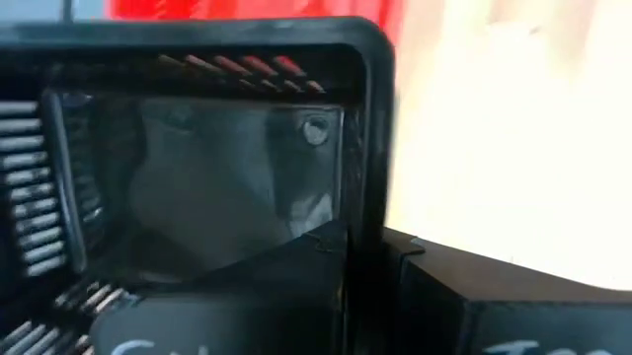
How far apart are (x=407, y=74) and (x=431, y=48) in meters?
0.036

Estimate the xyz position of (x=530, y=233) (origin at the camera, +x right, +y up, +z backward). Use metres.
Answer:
(0.201, -0.050, -0.301)

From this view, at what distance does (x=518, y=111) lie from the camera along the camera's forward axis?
1.022ft

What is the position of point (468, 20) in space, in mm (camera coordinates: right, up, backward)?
(156, 167, -330)

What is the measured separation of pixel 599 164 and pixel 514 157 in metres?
0.072

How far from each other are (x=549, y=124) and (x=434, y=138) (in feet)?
0.350

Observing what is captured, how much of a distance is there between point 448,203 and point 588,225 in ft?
0.403

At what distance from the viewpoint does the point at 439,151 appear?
32.6cm

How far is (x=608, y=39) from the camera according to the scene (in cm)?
30.1

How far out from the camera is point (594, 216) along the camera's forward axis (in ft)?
0.955

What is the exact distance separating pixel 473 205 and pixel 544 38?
0.588 feet

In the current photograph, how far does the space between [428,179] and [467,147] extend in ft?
0.165

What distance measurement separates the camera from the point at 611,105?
0.295 m

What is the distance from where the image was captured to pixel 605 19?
303mm

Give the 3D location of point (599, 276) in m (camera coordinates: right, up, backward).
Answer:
(0.257, -0.088, -0.289)

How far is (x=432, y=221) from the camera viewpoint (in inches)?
12.71

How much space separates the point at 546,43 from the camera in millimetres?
311

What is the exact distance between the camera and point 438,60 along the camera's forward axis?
333 mm
